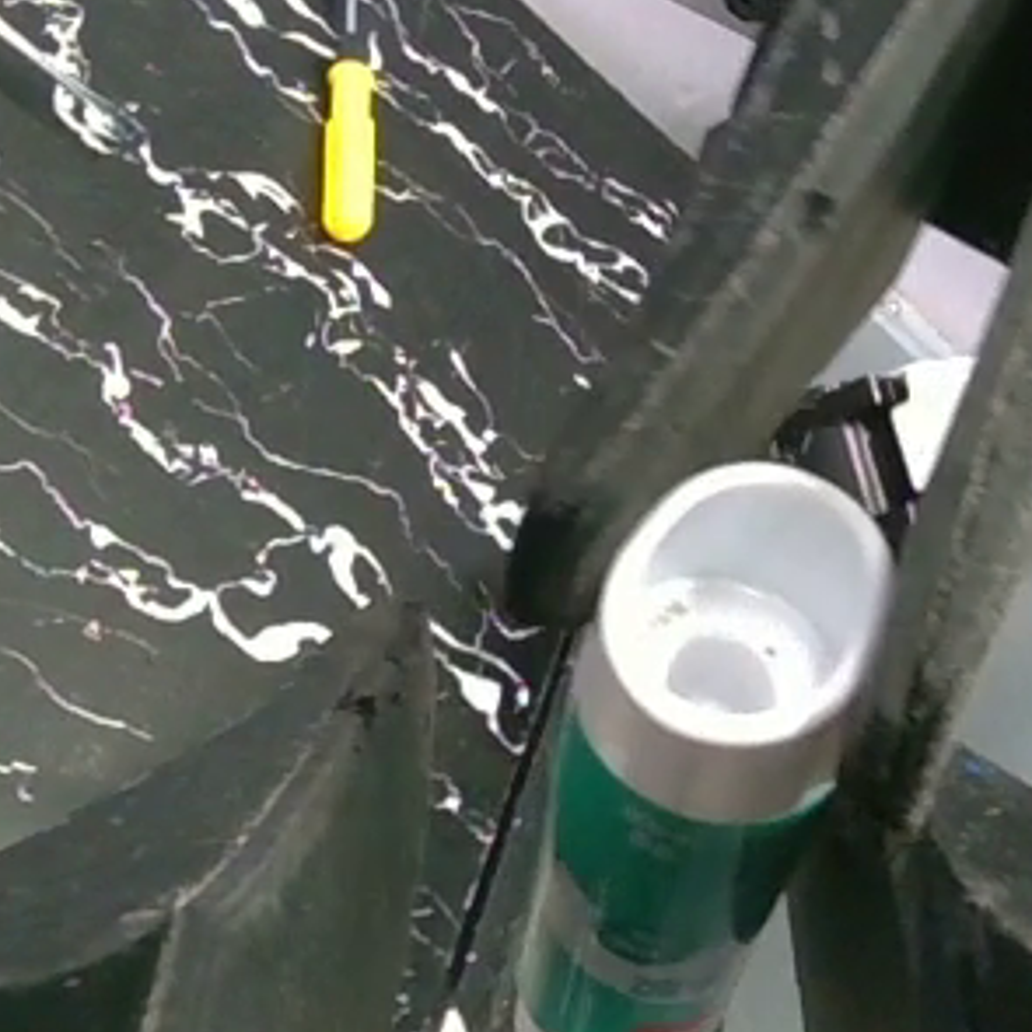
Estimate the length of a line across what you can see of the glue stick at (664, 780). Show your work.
Actual size ≈ 1.8 cm
Opposite edges: (553, 742), (805, 829)
Size in the image = √((805 − 553)² + (829 − 742)²) = 267 px
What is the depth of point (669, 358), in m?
0.092
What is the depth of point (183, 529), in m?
0.513
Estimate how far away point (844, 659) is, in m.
0.093
